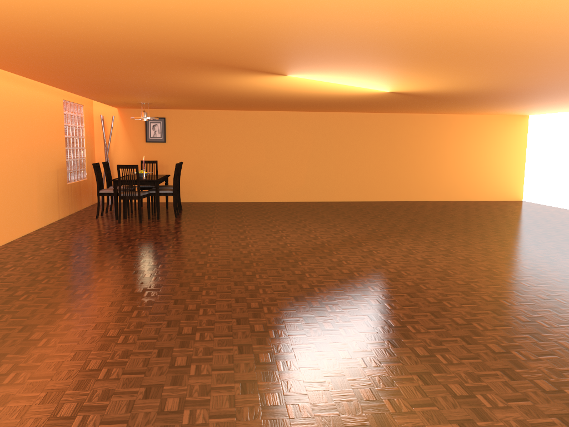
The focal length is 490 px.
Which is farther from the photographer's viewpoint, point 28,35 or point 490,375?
point 28,35

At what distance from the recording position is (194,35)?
114 inches

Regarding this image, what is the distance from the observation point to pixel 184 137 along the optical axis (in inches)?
359

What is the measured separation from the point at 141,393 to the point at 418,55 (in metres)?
2.80

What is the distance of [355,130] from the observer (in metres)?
9.50

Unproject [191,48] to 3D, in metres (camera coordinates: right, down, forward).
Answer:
(-0.61, -1.10, 3.27)

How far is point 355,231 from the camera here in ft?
20.6

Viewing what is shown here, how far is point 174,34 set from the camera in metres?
2.88

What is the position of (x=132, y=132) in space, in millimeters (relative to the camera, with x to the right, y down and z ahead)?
(-2779, -1489, 9011)

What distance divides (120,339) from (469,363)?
6.12 feet

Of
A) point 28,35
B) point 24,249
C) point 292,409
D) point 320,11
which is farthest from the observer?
point 24,249

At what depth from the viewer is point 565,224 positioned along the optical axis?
22.9 feet

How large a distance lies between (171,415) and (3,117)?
4558mm

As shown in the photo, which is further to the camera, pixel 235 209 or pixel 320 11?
pixel 235 209

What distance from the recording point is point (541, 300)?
352cm

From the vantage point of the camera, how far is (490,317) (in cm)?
315

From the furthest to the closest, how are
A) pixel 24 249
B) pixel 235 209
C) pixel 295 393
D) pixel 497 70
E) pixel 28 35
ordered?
pixel 235 209
pixel 24 249
pixel 497 70
pixel 28 35
pixel 295 393

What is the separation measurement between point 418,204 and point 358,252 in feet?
15.3

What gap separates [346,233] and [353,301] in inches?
108

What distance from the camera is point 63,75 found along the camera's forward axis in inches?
184

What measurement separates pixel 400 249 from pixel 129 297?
2905 mm

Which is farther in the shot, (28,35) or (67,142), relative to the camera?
(67,142)

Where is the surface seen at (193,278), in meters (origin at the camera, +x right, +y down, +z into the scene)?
(-0.74, 0.53, 4.00)
